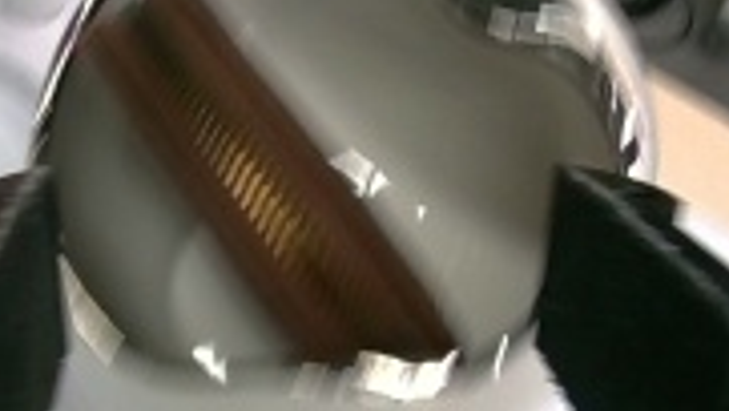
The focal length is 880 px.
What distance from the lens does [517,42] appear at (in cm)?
18.1

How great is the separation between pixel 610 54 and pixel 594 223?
7.5 centimetres

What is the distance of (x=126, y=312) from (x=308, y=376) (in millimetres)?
41

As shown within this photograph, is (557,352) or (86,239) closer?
(557,352)

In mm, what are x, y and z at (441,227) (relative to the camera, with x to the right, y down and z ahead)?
(16, 5, 193)

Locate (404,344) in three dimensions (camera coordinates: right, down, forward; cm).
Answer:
(0.6, 2.3, 14.8)

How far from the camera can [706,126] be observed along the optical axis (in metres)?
0.37

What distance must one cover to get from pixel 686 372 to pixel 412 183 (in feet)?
0.40

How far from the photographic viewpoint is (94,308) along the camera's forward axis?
162 millimetres

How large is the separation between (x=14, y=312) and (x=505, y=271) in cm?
10.7

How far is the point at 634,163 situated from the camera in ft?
0.55

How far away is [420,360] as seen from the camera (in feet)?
0.48

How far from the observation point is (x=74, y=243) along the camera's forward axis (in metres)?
0.17

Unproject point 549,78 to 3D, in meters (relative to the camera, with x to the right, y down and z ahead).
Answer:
(0.034, -0.024, 0.177)

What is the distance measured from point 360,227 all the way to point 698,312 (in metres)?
0.08

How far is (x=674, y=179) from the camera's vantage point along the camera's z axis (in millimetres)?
343

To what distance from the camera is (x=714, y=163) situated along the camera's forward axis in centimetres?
35.3

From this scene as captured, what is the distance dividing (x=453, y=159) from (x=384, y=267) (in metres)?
0.05

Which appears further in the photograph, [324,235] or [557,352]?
[324,235]

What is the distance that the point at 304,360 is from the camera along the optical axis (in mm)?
148
